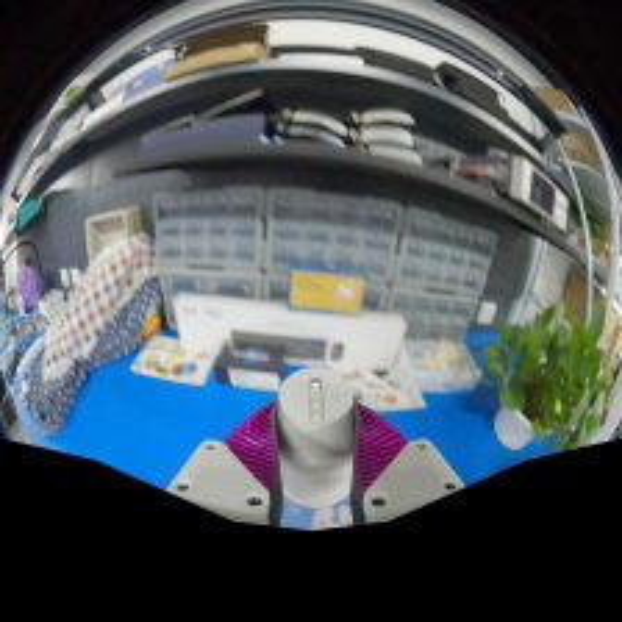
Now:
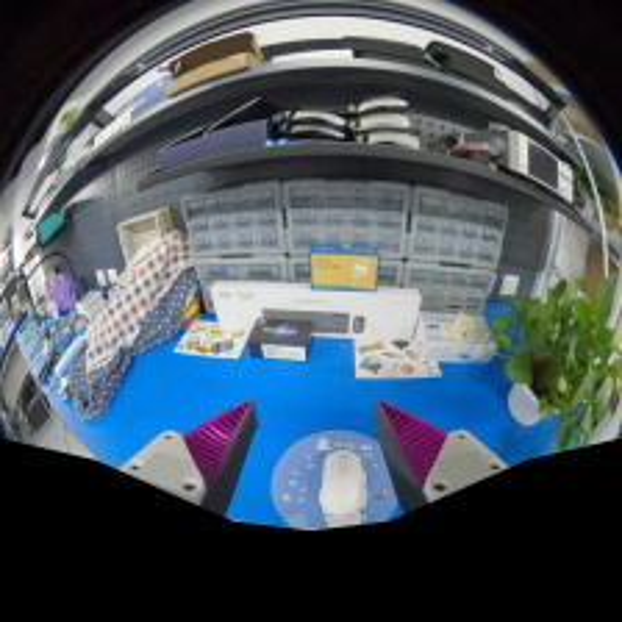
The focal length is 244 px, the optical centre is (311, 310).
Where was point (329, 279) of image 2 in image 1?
[309, 299]
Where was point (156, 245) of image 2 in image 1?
[121, 248]
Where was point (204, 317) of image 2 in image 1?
[164, 334]
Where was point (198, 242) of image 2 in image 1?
[166, 248]
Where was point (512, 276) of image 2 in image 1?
[490, 303]
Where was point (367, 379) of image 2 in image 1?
hidden
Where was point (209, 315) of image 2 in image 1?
[171, 332]
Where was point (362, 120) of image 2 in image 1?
[364, 131]
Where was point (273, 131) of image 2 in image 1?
[269, 130]
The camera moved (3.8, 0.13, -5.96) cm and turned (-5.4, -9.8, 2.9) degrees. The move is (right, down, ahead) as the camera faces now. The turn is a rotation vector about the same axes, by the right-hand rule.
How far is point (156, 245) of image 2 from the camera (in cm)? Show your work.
In image 1: (121, 248)
Lens distortion: too large to triangulate
Estimated depth ≈ 62.0 cm
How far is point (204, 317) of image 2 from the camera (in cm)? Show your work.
In image 1: (164, 334)
Lens distortion: too large to triangulate
Estimated depth ≈ 73.0 cm
